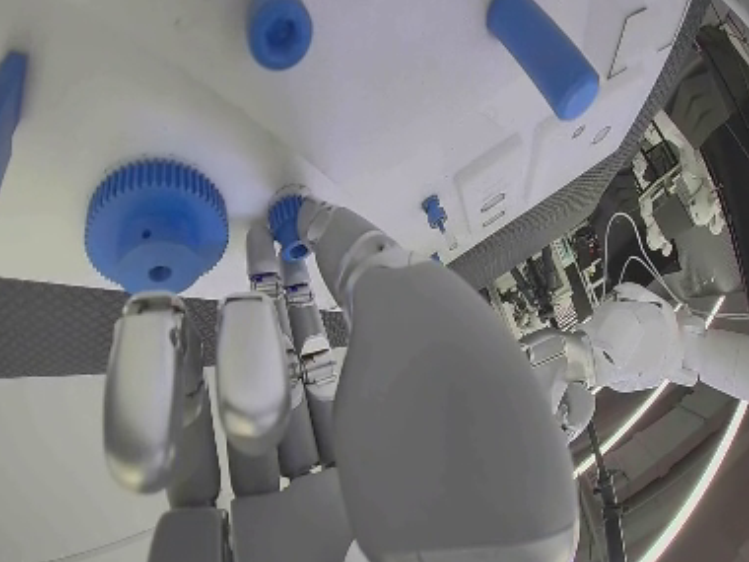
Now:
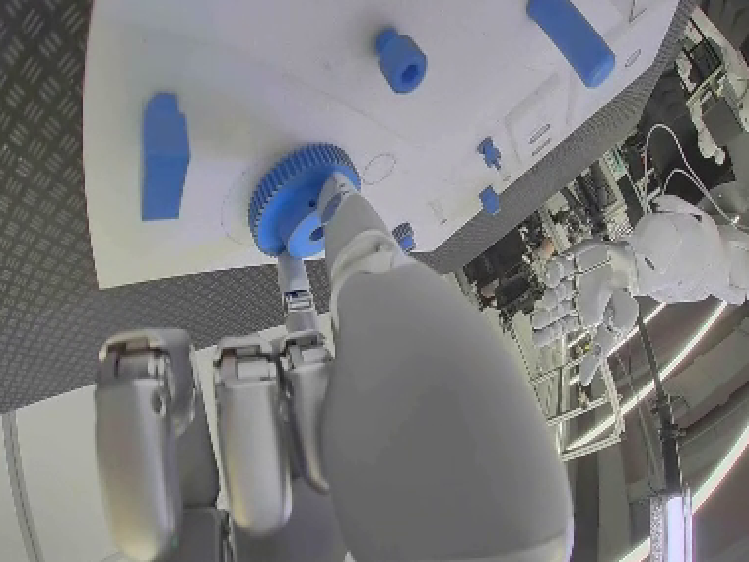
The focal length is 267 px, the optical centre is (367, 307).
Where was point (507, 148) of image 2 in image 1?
[455, 212]
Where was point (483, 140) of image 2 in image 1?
[429, 197]
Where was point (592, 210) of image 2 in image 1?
[540, 292]
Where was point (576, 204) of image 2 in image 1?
[525, 285]
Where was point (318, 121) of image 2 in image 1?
[195, 119]
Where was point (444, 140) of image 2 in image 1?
[376, 186]
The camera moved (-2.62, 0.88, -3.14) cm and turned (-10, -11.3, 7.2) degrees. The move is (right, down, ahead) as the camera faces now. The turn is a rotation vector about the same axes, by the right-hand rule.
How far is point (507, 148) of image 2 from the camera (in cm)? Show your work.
In image 1: (455, 212)
Lens distortion: too large to triangulate
Depth by eye ≈ 20.4 cm
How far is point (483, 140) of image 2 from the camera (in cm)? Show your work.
In image 1: (429, 197)
Lens distortion: too large to triangulate
Depth by eye ≈ 17.8 cm
